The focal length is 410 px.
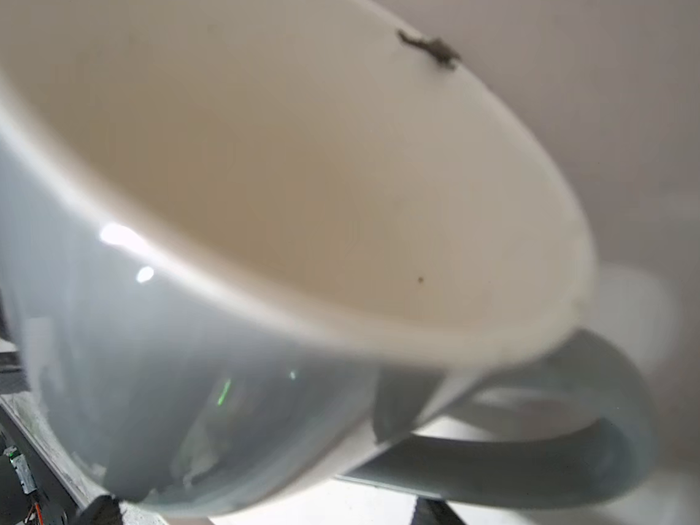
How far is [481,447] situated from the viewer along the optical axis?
0.099 meters

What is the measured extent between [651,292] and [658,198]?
1.5cm

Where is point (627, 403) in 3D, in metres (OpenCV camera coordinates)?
(0.048, 0.024, 0.084)

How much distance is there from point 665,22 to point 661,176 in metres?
0.021

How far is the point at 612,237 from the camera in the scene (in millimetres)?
83

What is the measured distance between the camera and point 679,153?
7.6 centimetres

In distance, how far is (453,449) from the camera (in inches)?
3.92

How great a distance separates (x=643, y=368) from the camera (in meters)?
0.085

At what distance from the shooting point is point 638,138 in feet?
0.256

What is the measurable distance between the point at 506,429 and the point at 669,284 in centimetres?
4.1

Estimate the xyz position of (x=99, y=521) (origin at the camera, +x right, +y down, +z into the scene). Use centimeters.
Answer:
(-5.0, 4.9, 7.3)

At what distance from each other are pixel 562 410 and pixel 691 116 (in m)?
0.052

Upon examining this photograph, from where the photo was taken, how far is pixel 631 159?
7.9 cm

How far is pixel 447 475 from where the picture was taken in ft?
0.320
